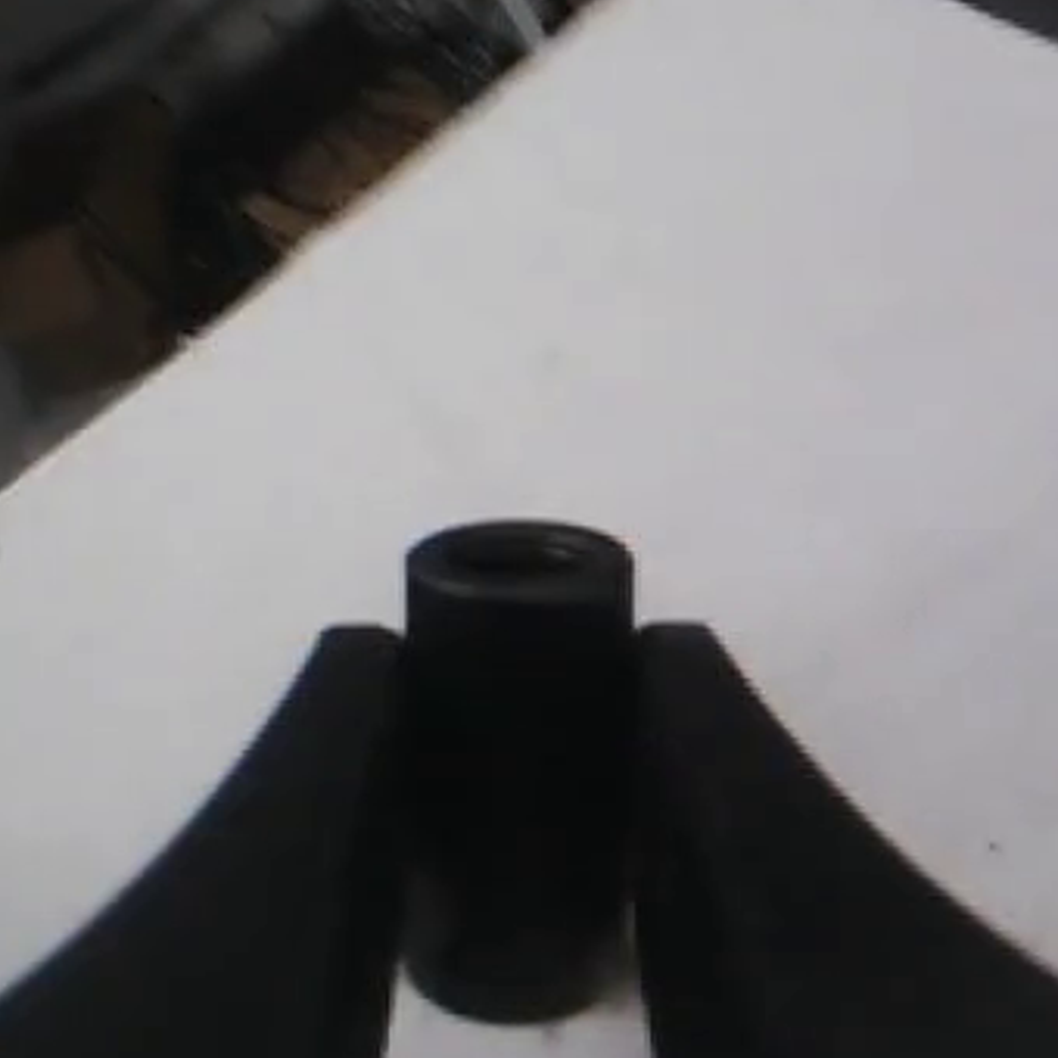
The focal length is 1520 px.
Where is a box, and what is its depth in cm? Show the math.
Position in the image: (57, 262)
Opposite edges: (59, 126), (59, 393)
Span in the image = 393 - 126 = 267 px
Real span ~ 39.4 cm
Distance = focal length * real span / span in the image = 1520 * 39.4 / 267 = 224.3 cm
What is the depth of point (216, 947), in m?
0.073
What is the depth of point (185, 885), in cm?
8.0
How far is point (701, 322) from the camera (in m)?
0.614
